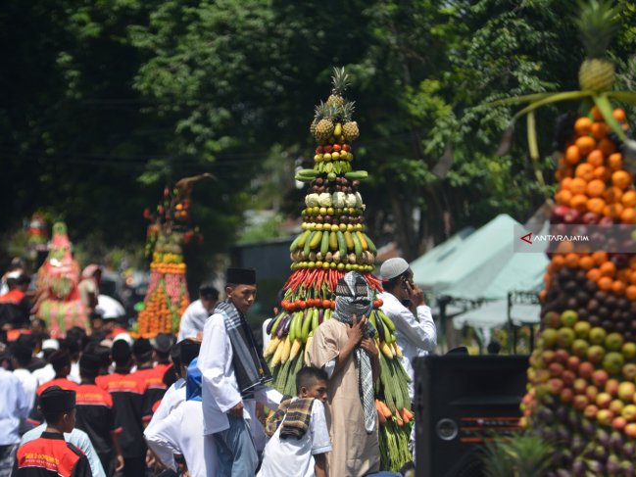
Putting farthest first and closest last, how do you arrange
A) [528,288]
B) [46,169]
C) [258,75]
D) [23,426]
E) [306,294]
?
[46,169], [258,75], [528,288], [23,426], [306,294]

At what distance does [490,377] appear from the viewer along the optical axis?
11925 millimetres

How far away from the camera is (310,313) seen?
60.3 ft

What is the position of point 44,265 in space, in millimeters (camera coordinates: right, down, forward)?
(-4174, 419, 35081)

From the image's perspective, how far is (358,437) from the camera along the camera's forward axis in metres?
16.2

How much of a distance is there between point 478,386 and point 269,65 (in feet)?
130

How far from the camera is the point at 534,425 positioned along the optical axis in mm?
10605

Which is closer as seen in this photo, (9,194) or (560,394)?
(560,394)

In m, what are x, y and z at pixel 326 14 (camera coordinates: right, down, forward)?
(0.18, -4.61, 47.22)

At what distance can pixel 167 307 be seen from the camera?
101ft

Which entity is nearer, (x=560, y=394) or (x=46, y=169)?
(x=560, y=394)

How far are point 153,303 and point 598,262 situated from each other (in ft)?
68.0

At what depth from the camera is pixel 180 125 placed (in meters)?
52.4

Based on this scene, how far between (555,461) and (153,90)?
42792 mm

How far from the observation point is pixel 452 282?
38.4 metres

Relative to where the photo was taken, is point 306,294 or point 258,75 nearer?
point 306,294

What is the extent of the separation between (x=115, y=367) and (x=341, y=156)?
4.35m

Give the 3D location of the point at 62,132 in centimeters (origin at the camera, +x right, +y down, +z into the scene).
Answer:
(-674, -279, 6054)

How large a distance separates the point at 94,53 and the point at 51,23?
2.19m

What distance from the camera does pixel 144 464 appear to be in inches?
868

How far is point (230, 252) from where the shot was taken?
7268 cm

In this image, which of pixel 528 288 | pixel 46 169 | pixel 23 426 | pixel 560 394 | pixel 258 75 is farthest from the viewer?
pixel 46 169

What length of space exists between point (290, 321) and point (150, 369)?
3867mm
